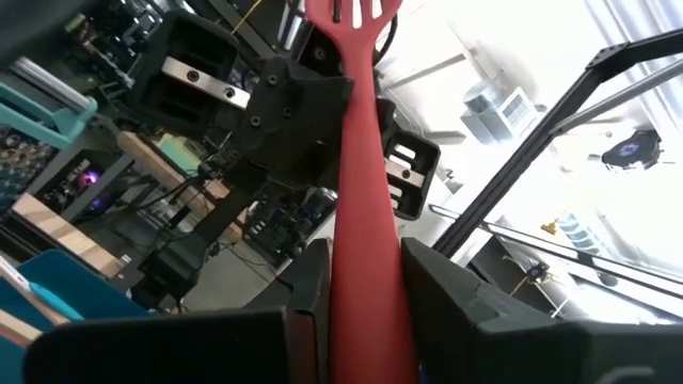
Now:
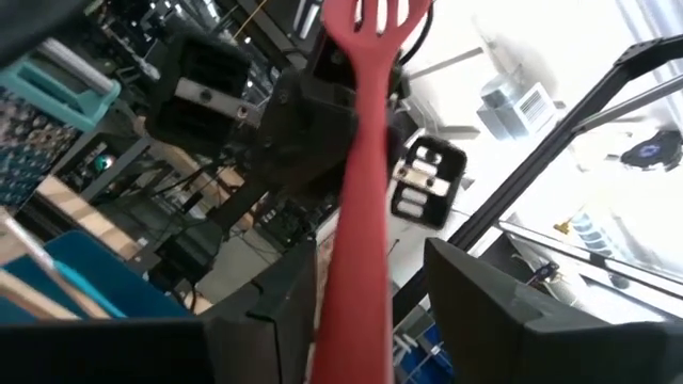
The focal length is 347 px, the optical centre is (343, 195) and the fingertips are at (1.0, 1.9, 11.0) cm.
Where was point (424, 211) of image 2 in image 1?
[400, 204]
